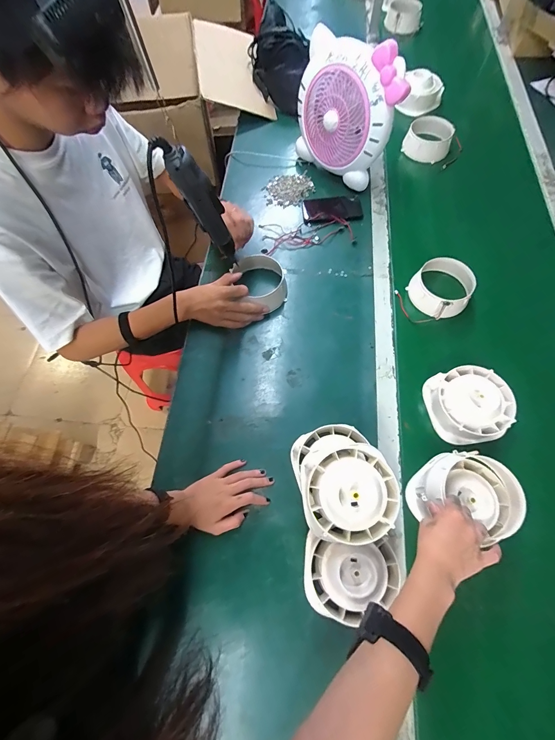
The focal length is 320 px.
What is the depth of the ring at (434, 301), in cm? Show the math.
Edges: (465, 264), (420, 312)
Actual size ≈ 14.0 cm
Size in pixels = sqrt((465 - 420)^2 + (312 - 264)^2) = 66 px
Depth = focal length * actual size / size in pixels = 320 * 14.0 / 66 = 67.9 cm
